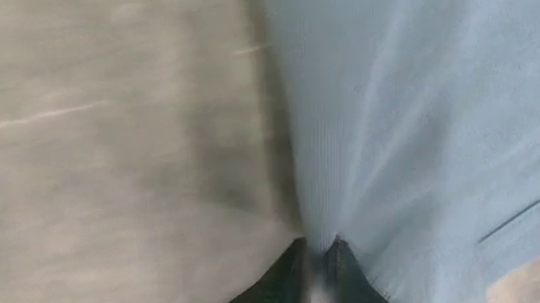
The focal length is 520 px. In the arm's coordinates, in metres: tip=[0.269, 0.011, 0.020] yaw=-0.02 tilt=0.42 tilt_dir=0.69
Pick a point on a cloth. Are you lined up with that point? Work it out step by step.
Cloth: at (495, 40)
Going straight down, the gripper lands at: (307, 226)
Error right in the picture ≈ 0.056 m
Error up in the picture ≈ 0.051 m
Picture right, in the arm's axes = (cos(yaw), sin(yaw)) = (cos(-0.02), sin(-0.02)) = (1.000, -0.020)
Picture up, in the arm's axes = (-sin(yaw), cos(yaw)) = (0.020, 1.000)
Move = error right * picture right + error up * picture up = 0.056 * (1.000, -0.020) + 0.051 * (0.020, 1.000) = (0.057, 0.050) m
New position = tip + move = (0.269, 0.011) + (0.057, 0.050) = (0.326, 0.061) m
Distance to move = sqrt(0.057^2 + 0.050^2) = 0.076 m
Lined up (within 0.02 m)? 0.076 >= 0.02, so no
